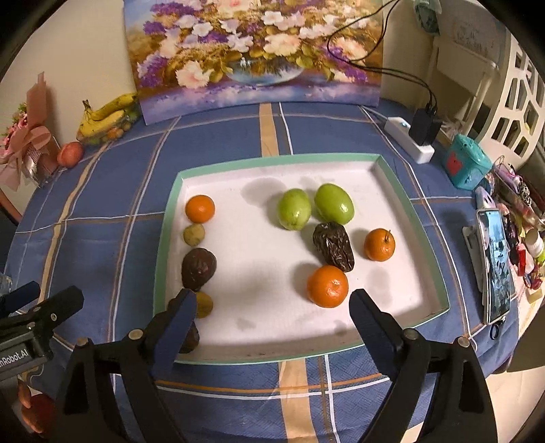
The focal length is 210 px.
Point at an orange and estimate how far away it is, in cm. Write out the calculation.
Position in the image: (328, 283)
Endpoints: (313, 301), (343, 272)
Size in pixels = sqrt((343 - 313)**2 + (301 - 272)**2) = 42 px
Actual size ~ 3.6 cm
Depth = focal length * actual size / size in pixels = 210 * 3.6 / 42 = 18.0 cm
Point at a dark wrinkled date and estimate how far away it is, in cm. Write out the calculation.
Position in the image: (330, 237)
Endpoints: (319, 251), (350, 243)
Size in pixels = sqrt((350 - 319)**2 + (251 - 243)**2) = 32 px
Actual size ~ 3.1 cm
Depth = focal length * actual size / size in pixels = 210 * 3.1 / 32 = 20.3 cm
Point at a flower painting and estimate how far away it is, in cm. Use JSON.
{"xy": [228, 62], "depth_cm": 31.7}
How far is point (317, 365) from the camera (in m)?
0.158
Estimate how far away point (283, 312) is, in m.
0.184
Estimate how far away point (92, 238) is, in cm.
23.5
